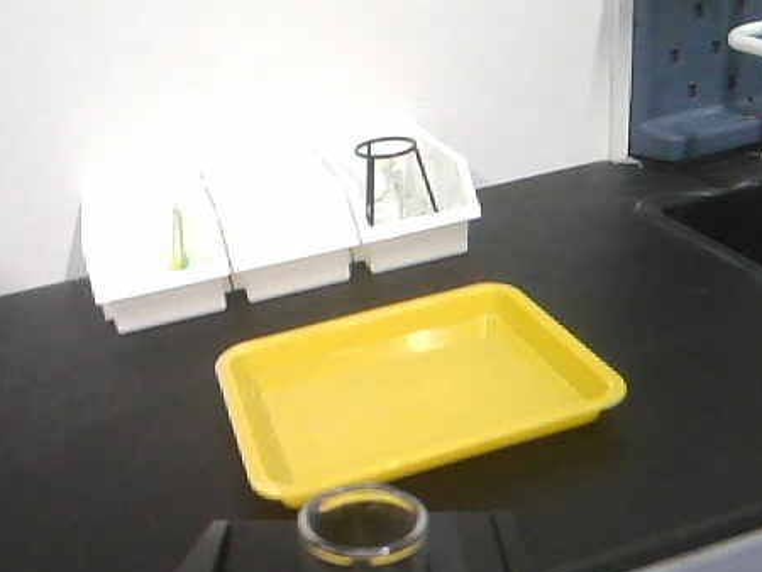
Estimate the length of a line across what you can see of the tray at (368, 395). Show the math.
True size ≈ 33.0 cm
Opposite edges: (236, 434), (574, 337)
Size in pixels = √((574 − 236)² + (434 − 337)²) = 352 px
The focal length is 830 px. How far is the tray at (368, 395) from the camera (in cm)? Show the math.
Depth = focal length × true size / size in pixels = 830 × 33.0 / 352 = 77.8 cm
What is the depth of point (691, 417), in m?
0.717
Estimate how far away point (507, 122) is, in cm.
122.8
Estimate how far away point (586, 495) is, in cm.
64.9
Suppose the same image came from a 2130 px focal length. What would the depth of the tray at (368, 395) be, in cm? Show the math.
Depth = focal length × true size / size in pixels = 2130 × 33.0 / 352 = 199.7 cm
